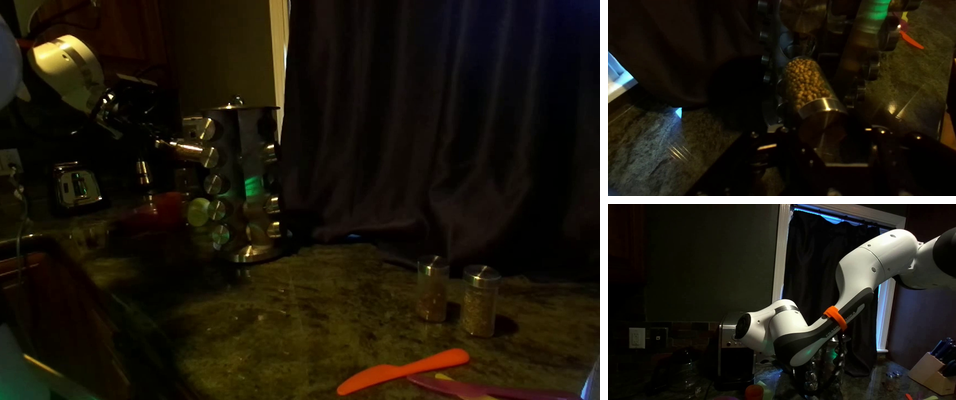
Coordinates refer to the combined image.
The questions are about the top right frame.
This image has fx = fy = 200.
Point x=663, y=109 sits forty-six centimetres from the camera.
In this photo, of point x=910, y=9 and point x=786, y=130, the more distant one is point x=910, y=9.
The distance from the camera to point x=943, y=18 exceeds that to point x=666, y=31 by thirty-five centimetres.
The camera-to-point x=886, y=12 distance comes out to twenty-two centimetres.
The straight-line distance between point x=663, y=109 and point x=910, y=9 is fifty centimetres.
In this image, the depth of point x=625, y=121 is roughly forty-five centimetres.
